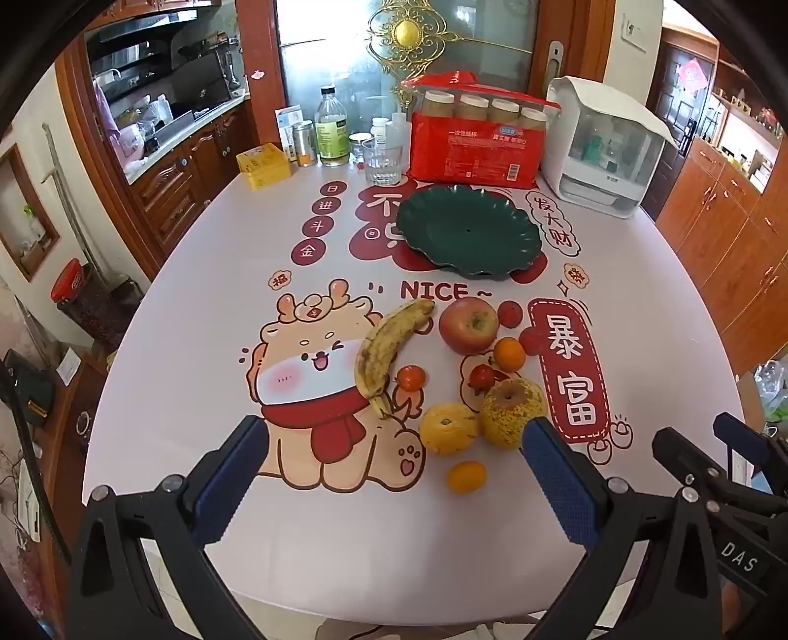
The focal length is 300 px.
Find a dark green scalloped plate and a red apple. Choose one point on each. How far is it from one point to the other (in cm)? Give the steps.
Dark green scalloped plate: at (474, 232), depth ≈ 45.4 cm
Red apple: at (469, 321), depth ≈ 30.1 cm
Gap in the image plane ≈ 15.9 cm
Depth gap = 45.4 - 30.1 = 15.3 cm
Straight-line distance = √(gap in the image plane² + depth gap²) = √(15.9² + 15.3²) = 22.1 cm
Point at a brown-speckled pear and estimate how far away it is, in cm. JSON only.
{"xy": [512, 403], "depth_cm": 25.0}
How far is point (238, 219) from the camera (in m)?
0.50
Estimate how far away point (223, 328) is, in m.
0.36
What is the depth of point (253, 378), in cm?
31.9
